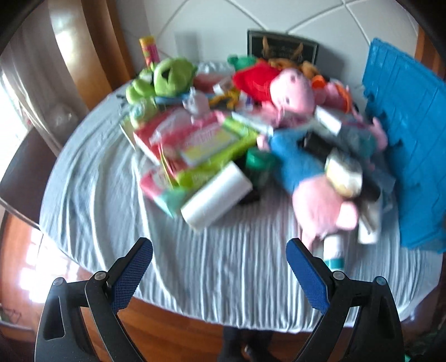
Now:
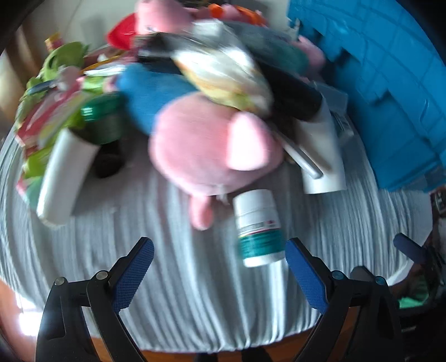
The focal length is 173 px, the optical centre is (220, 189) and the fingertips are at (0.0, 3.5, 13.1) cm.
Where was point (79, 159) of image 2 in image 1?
[241, 192]
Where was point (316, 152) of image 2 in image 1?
[370, 220]
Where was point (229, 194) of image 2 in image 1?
[325, 235]
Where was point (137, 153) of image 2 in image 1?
[267, 194]
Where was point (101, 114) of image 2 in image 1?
[264, 167]
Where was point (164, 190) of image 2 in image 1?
[285, 224]
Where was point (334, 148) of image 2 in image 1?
[379, 218]
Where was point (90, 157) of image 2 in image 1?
[246, 192]
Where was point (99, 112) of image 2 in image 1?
[263, 166]
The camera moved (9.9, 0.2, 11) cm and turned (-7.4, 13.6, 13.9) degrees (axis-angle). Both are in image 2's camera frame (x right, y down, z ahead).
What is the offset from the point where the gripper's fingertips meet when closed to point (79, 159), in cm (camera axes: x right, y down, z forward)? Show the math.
In image 1: (241, 192)
Lens distortion: too large to triangulate
Depth by eye ~ 11.8 cm
Right of the camera ~ -13.1 cm
Down from the camera ~ -2.8 cm
Offset = (right, down, depth) - fingertips = (-13.1, -2.8, 11.8) - (0.0, 3.5, 13.1) = (-13.1, -6.3, -1.3) cm
Would closing now pinch that exact spot? no
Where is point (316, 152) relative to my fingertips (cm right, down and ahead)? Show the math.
In image 1: (370, 220)
Lens distortion: too large to triangulate
Depth by eye ~ 13.5 cm
Right of the camera ~ 8.6 cm
Down from the camera ~ -3.3 cm
Offset = (right, down, depth) - fingertips = (8.6, -3.3, 13.5) - (0.0, 3.5, 13.1) = (8.6, -6.8, 0.4) cm
Would closing now pinch that exact spot? no
